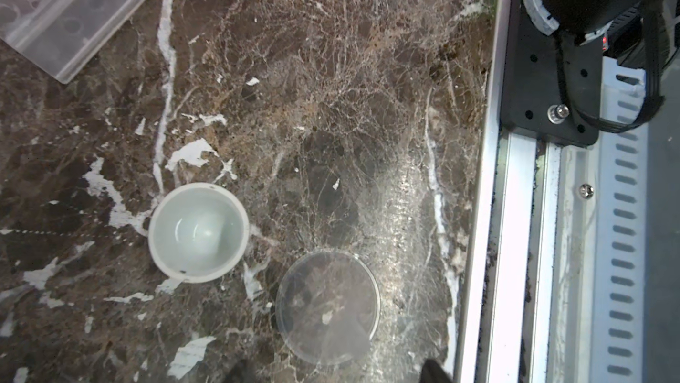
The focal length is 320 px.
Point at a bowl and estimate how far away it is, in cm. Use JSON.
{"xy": [198, 231], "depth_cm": 17.1}
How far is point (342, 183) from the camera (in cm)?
20.4
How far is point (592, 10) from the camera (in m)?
0.18
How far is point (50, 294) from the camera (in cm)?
17.2
